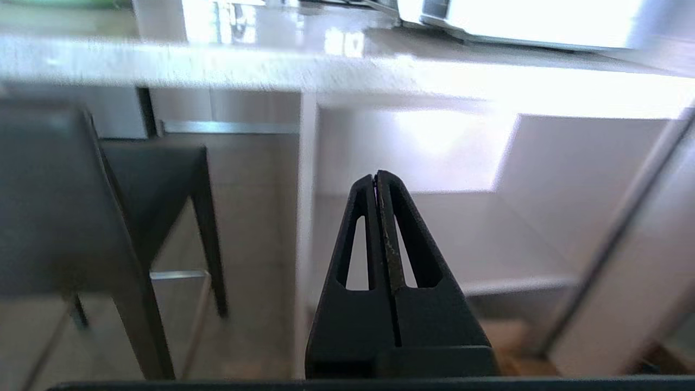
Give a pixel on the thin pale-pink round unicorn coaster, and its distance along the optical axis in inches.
Not in frame.
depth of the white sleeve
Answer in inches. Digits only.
Not in view.
Tell me the distance from the viewpoint to point column 588, row 149. Answer in inches. Digits only.
26.3
Point to the stool, then give the depth in inches.
column 49, row 201, 14.8 inches
